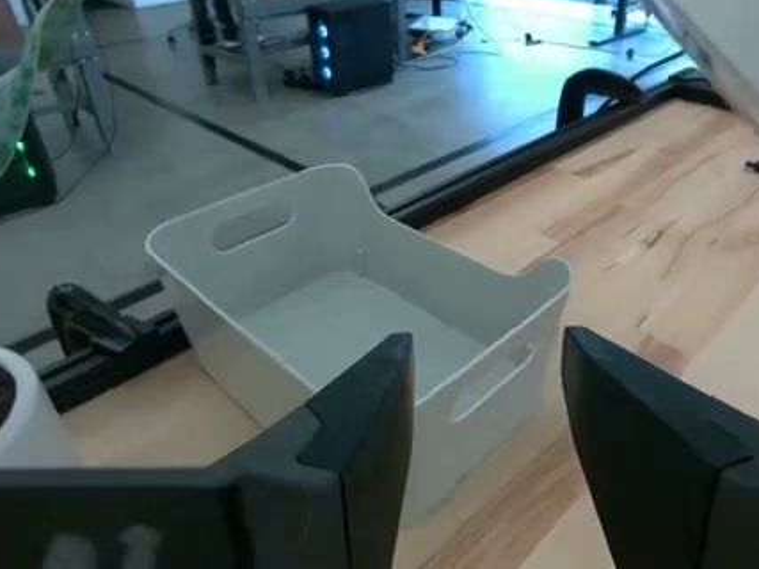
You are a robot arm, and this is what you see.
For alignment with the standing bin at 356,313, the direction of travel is left.
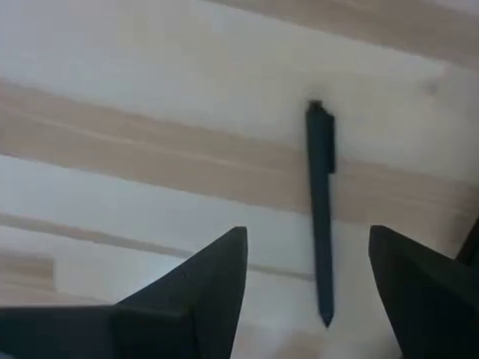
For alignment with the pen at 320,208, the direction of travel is right.
